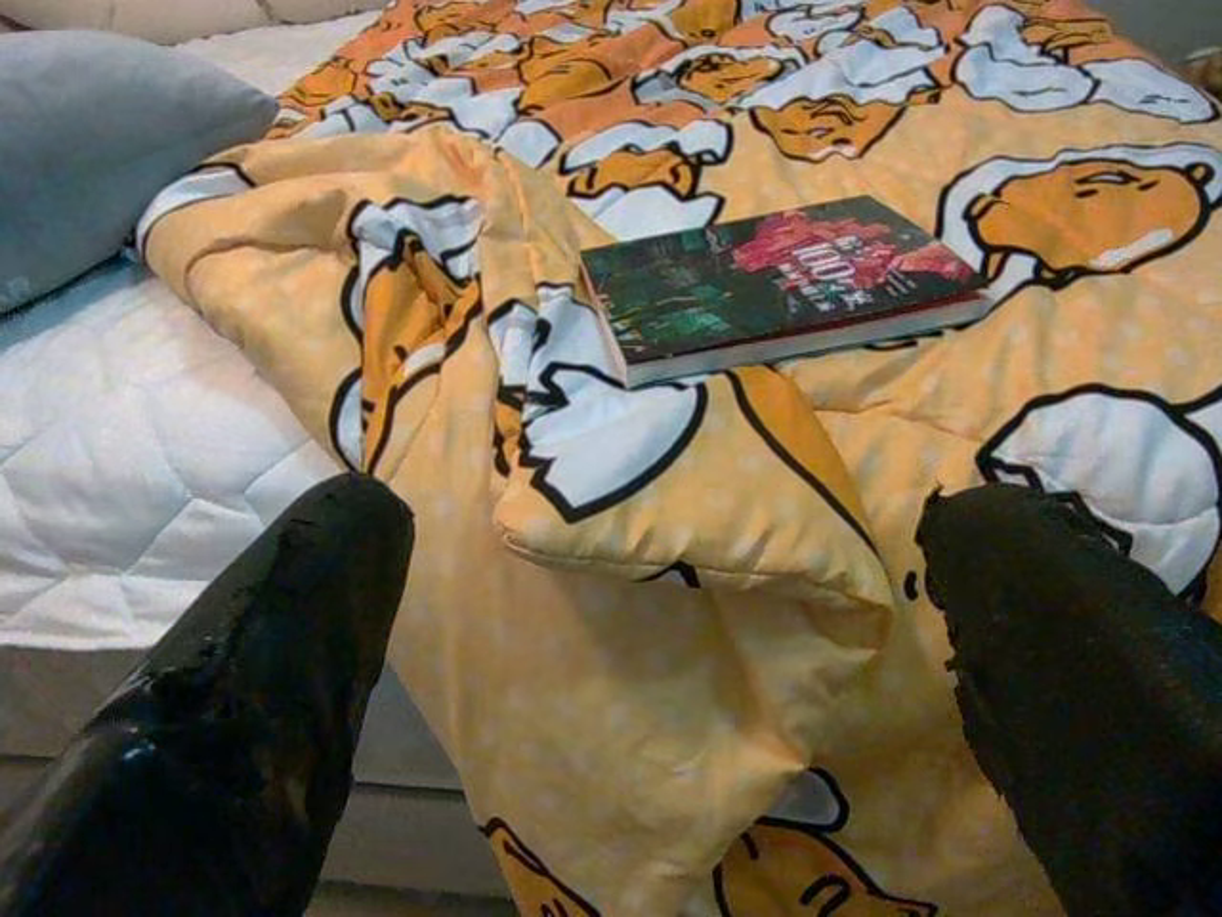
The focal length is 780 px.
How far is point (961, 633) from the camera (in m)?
0.09
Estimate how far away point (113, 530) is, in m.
0.47
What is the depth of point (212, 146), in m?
0.60
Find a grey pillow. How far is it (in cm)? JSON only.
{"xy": [107, 115], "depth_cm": 55.4}
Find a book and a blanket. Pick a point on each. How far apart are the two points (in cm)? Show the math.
Book: pixel (833, 276), depth ≈ 42.4 cm
Blanket: pixel (669, 644), depth ≈ 35.6 cm
Offset in the image plane ≈ 20.7 cm
Depth offset = 42.4 - 35.6 = 6.8 cm
Straight-line distance = sqrt(offset in the image plane^2 + depth offset^2) = sqrt(20.7^2 + 6.8^2) = 21.8 cm
